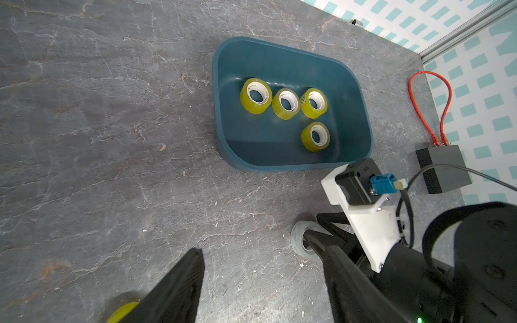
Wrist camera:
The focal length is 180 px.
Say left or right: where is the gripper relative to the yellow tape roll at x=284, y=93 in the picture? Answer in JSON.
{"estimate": "left"}
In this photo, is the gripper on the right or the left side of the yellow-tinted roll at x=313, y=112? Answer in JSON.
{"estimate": "left"}
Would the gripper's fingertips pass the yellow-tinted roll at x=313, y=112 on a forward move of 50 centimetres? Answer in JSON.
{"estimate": true}
